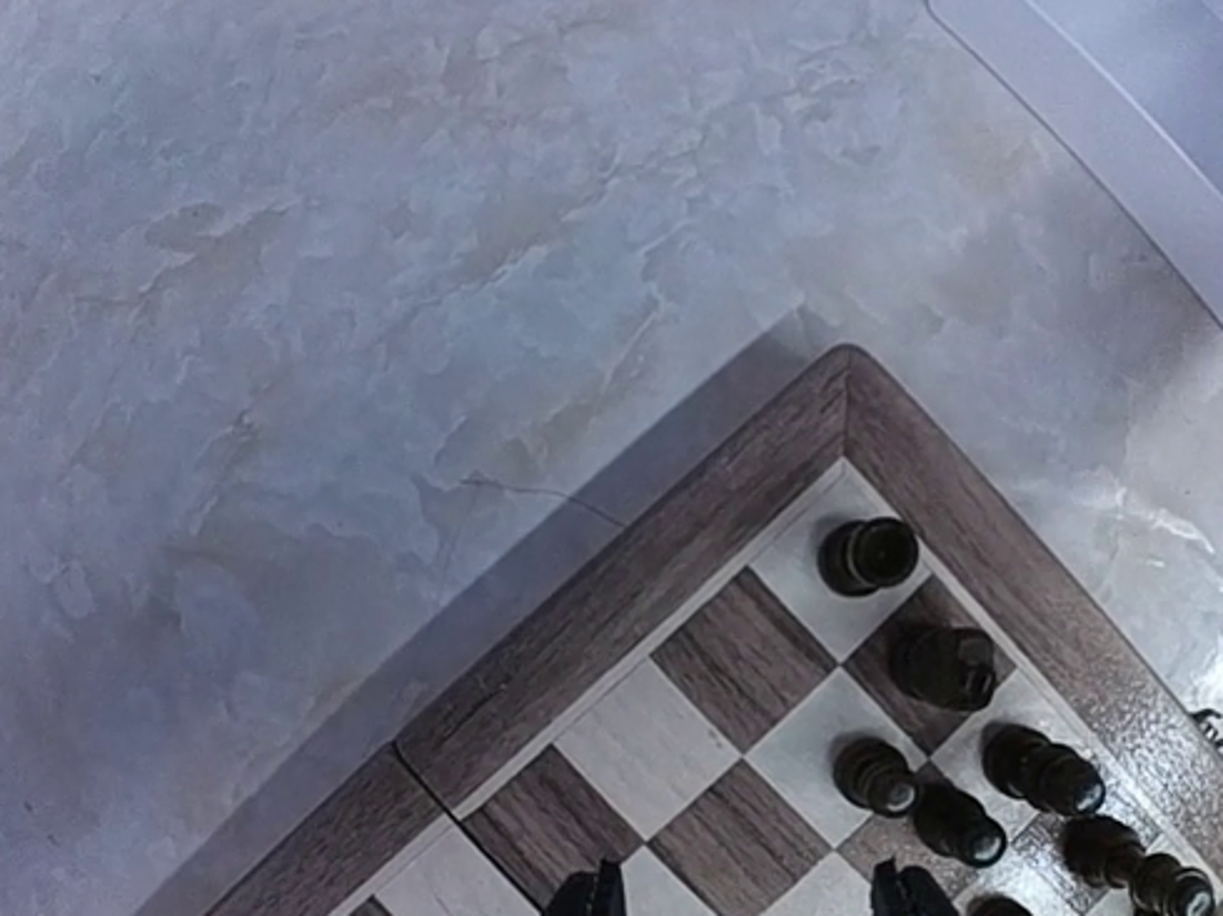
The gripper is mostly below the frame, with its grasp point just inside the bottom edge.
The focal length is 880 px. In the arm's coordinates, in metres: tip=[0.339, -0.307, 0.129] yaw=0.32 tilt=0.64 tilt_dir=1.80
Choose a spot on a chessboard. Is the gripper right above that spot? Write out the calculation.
Chessboard: at (660, 725)
Where the gripper would land: (715, 780)
Gap right in the image ~ -0.011 m
Gap up in the image ~ 0.013 m
Image right, in the arm's axes = (cos(yaw), sin(yaw)) = (cos(0.32), sin(0.32)) = (0.949, 0.315)
Image up, in the arm's axes = (-sin(yaw), cos(yaw)) = (-0.315, 0.949)
Move = gap right * image right + gap up * image up = -0.011 * (0.949, 0.315) + 0.013 * (-0.315, 0.949) = (-0.015, 0.009) m
Target = tip + move = (0.339, -0.307) + (-0.015, 0.009) = (0.324, -0.298) m
Length of the move = sqrt((-0.015)**2 + 0.009**2) = 0.017 m
Lined up (within 0.02 m)? 0.017 < 0.02, so yes
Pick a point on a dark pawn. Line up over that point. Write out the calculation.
Dark pawn: at (1037, 769)
Where the gripper would land: (715, 780)
Gap right in the image ~ 0.064 m
Gap up in the image ~ 0.003 m
Image right, in the arm's axes = (cos(yaw), sin(yaw)) = (cos(0.32), sin(0.32)) = (0.949, 0.315)
Image up, in the arm's axes = (-sin(yaw), cos(yaw)) = (-0.315, 0.949)
Move = gap right * image right + gap up * image up = 0.064 * (0.949, 0.315) + 0.003 * (-0.315, 0.949) = (0.060, 0.023) m
Target = tip + move = (0.339, -0.307) + (0.060, 0.023) = (0.399, -0.284) m
Length of the move = sqrt(0.060**2 + 0.023**2) = 0.064 m
Already lined up (within 0.02 m)? 0.064 >= 0.02, so no
